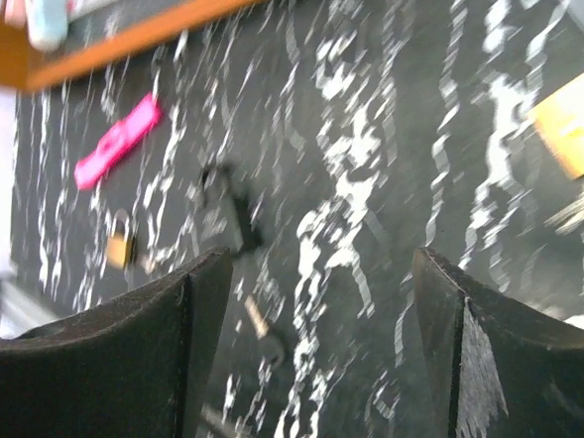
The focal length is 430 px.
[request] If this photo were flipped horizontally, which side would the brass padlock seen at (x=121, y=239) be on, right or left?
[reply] Right.
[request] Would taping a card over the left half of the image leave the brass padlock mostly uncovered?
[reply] No.
